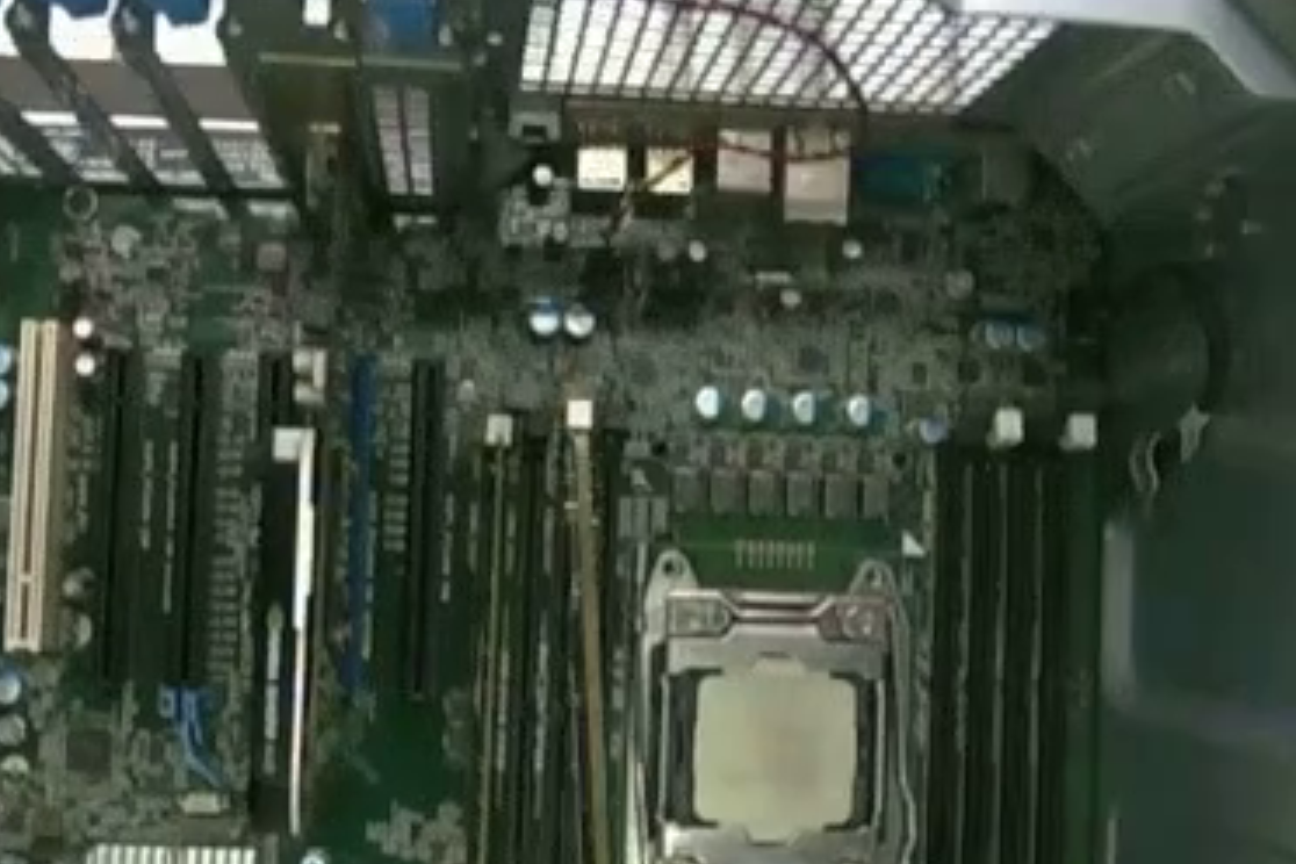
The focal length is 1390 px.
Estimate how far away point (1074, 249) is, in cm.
38.6
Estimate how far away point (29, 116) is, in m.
0.31
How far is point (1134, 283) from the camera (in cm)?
36.6
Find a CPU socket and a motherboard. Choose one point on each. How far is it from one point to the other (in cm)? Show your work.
CPU socket: pixel (768, 729), depth ~ 36.9 cm
Motherboard: pixel (447, 555), depth ~ 37.3 cm
Difference in the image plane ~ 9.7 cm
Depth difference = 37.3 - 36.9 = 0.4 cm
Straight-line distance = sqrt(difference in the image plane**2 + depth difference**2) = sqrt(9.7**2 + 0.4**2) = 9.7 cm
